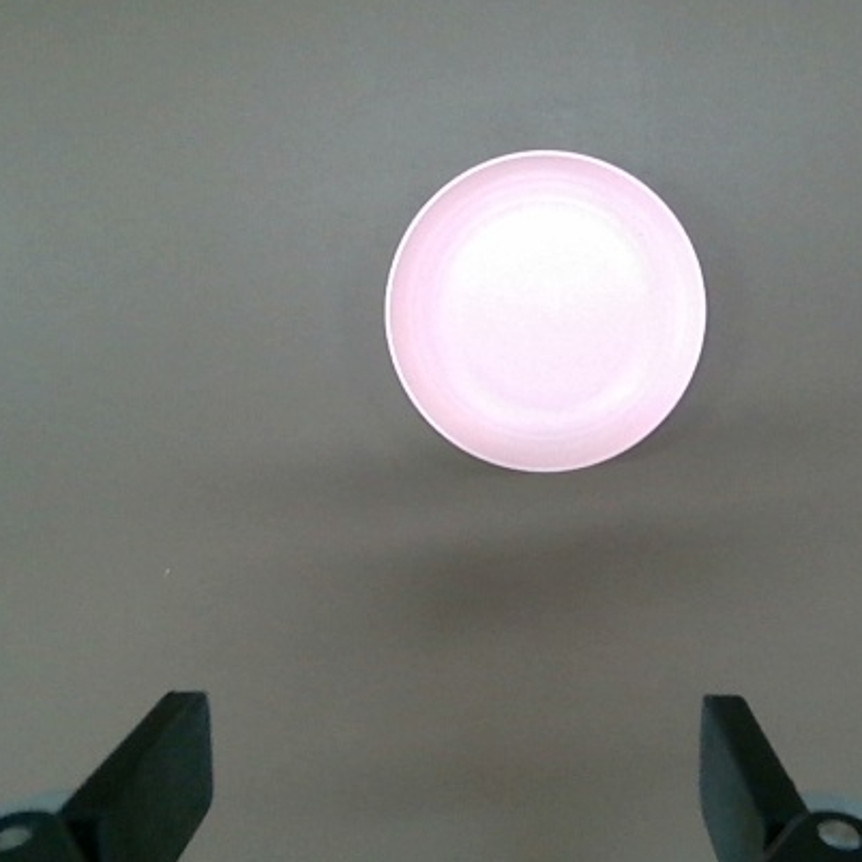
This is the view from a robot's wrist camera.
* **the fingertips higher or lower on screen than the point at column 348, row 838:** Higher
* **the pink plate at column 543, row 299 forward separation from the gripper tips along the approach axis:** 371 millimeters
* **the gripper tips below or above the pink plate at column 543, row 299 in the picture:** Below
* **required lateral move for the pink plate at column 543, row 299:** Right
